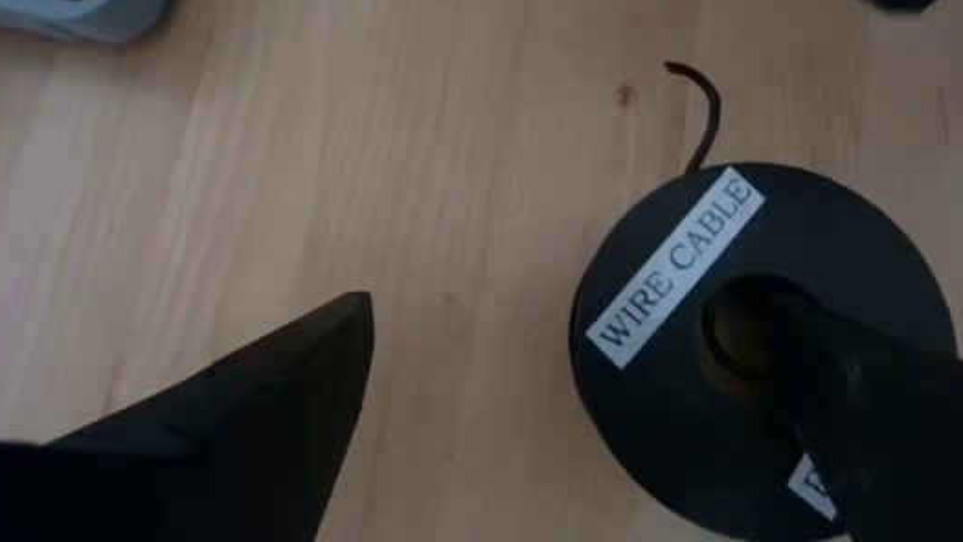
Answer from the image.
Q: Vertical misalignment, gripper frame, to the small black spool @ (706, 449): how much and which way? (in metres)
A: down: 0.02
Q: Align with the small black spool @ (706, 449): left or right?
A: right
